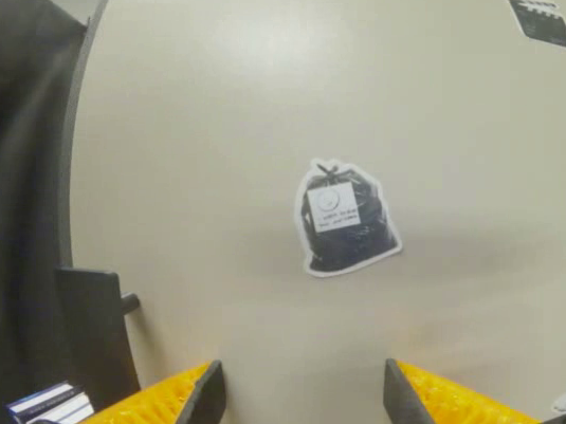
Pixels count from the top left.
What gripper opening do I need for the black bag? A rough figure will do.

Around 3 centimeters

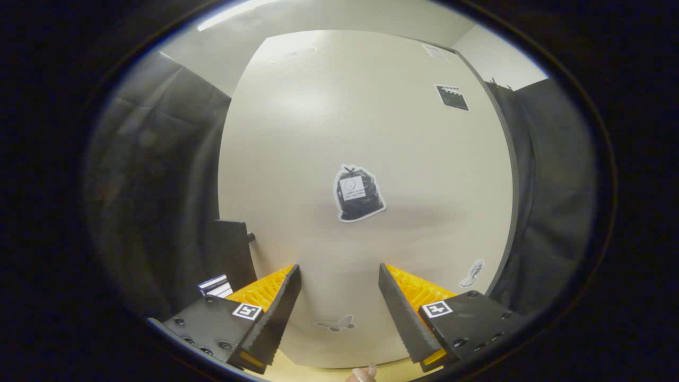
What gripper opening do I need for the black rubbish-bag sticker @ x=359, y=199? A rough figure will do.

Around 4 centimeters

